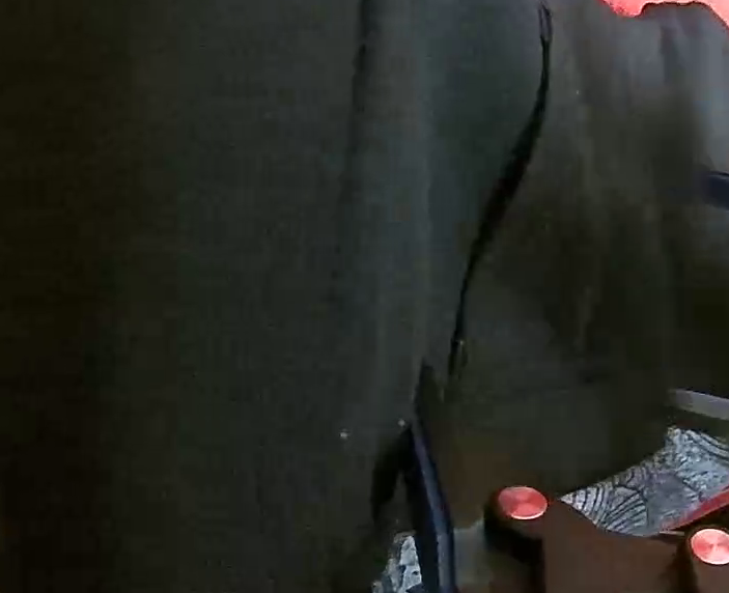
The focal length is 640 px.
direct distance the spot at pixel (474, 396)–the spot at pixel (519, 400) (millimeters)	16
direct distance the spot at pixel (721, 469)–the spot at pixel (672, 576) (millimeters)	180
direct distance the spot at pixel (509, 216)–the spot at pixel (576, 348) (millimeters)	46
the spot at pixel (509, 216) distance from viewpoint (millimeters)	155
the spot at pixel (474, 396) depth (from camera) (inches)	6.0
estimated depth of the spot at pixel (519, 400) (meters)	0.161
